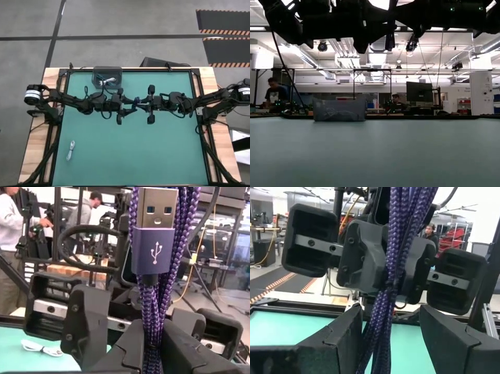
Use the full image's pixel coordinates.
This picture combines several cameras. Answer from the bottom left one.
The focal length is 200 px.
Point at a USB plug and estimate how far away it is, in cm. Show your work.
Location: (154, 238)
Edges: (133, 234), (173, 237)
Size in pixels = sqrt((173 - 133)**2 + (237 - 234)**2) = 40 px
True size ~ 1.5 cm
Depth = focal length * true size / size in pixels = 200 * 1.5 / 40 = 7.5 cm
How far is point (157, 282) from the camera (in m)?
0.087
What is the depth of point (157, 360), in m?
0.094
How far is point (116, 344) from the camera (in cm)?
7.5
